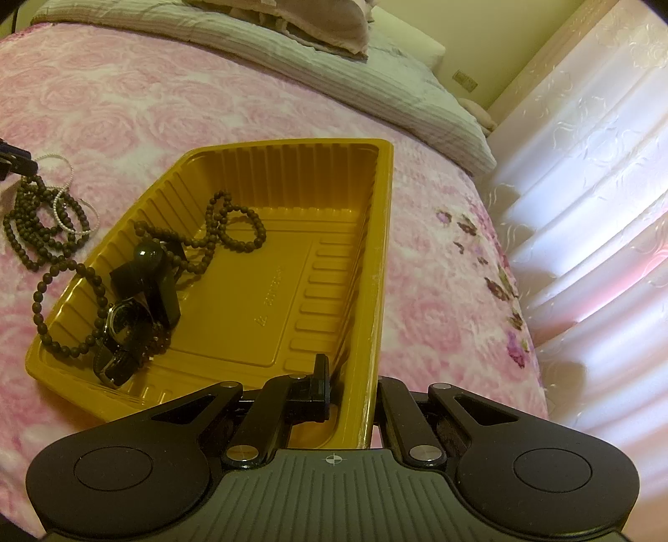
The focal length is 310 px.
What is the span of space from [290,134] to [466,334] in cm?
41.3

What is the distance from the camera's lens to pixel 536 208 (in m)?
1.144

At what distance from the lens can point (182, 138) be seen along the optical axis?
1.145ft

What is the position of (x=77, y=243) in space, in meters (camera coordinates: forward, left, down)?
(0.205, 0.230, -0.040)

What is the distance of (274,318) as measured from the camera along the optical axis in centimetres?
21.1

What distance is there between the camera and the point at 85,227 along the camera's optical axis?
0.217m

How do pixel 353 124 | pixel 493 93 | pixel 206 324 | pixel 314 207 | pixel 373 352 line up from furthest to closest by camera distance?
pixel 493 93 > pixel 353 124 > pixel 314 207 > pixel 206 324 > pixel 373 352

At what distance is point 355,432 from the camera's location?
0.300 feet

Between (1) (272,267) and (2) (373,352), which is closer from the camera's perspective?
(2) (373,352)

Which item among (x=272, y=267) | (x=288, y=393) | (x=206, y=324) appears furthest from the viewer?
(x=272, y=267)

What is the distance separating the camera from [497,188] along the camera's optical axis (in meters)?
1.402

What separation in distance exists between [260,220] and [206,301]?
95mm

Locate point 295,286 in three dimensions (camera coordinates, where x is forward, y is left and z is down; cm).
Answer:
(22.9, 2.9, -0.1)

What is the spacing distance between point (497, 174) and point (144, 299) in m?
1.703

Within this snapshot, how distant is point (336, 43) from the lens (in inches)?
22.12

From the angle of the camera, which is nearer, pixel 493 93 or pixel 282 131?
pixel 282 131

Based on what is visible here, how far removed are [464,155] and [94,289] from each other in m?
0.863

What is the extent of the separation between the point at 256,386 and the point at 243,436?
12.3 cm

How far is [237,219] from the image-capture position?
0.287 meters

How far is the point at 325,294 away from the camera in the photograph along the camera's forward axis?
0.222 metres

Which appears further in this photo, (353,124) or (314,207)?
(353,124)

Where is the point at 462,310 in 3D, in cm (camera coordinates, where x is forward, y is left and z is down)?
(40.7, -17.8, 3.1)

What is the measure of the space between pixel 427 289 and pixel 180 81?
54.4 centimetres
